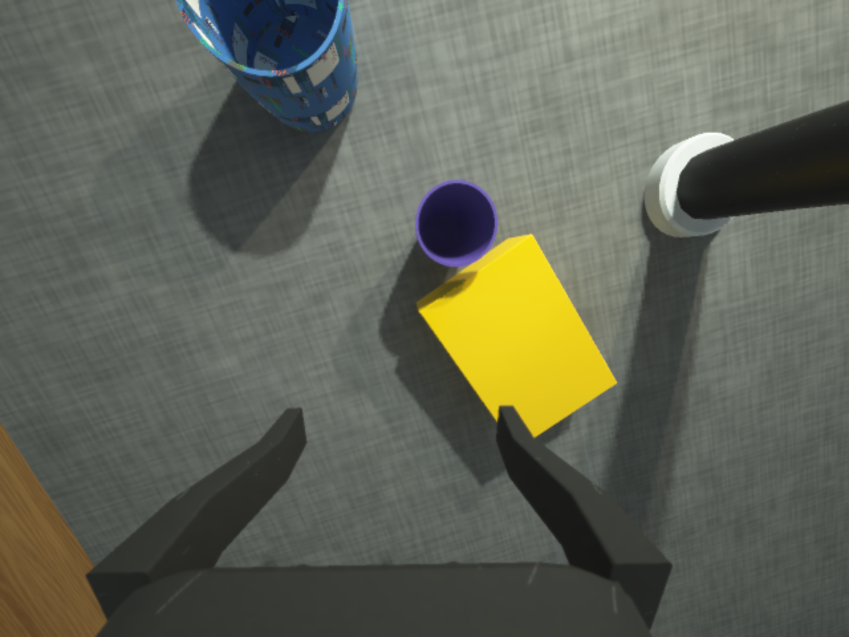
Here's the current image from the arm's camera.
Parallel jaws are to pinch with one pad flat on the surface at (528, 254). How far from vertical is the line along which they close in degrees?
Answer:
around 0°
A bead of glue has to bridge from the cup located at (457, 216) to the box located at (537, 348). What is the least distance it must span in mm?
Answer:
around 12 millimetres
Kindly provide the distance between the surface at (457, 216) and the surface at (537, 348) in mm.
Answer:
around 136 millimetres
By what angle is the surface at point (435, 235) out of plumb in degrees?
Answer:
around 89°
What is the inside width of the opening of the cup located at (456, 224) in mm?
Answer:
around 55 millimetres
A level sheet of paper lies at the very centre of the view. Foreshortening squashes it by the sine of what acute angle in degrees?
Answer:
around 78°
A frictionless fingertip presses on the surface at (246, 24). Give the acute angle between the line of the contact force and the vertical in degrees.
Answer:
around 86°
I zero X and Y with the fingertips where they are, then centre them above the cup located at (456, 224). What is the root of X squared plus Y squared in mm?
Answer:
around 112 millimetres
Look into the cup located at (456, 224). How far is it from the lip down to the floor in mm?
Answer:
around 72 millimetres
